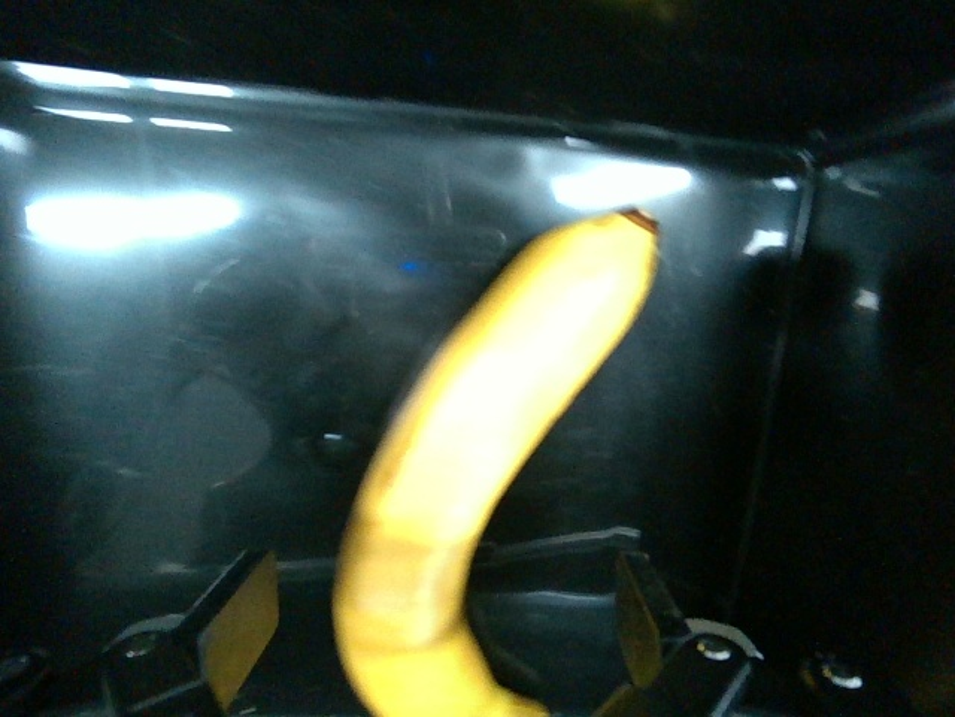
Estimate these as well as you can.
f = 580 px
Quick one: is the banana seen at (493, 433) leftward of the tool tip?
no
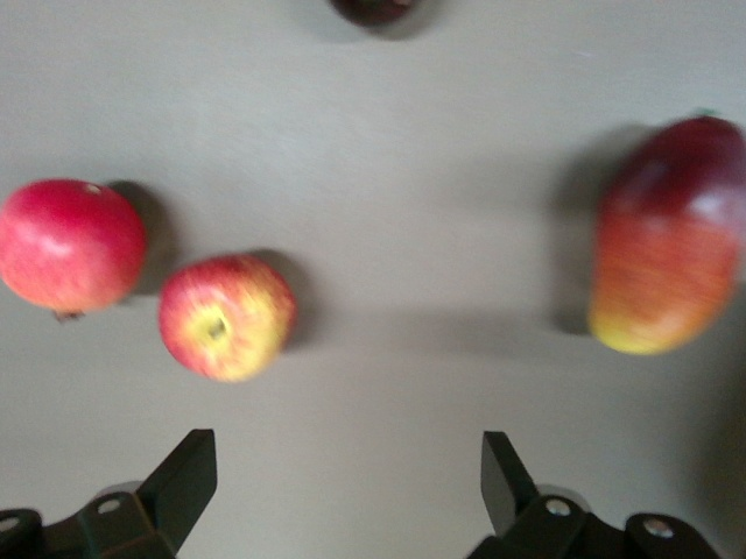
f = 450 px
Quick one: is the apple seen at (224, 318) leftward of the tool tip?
yes
